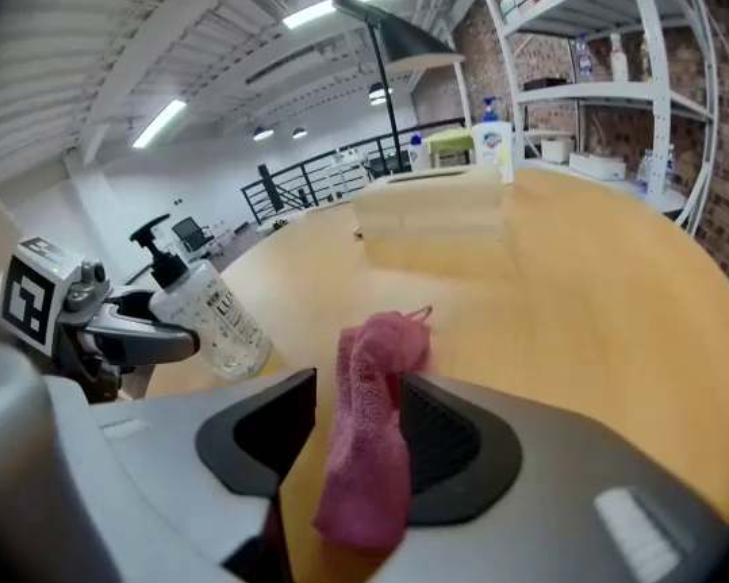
Operator: What distance is the cloth at (371, 433) from the camera at?
Robot: Around 10.2 cm.
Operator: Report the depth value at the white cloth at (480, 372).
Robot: I don't see any white cloth in this image.
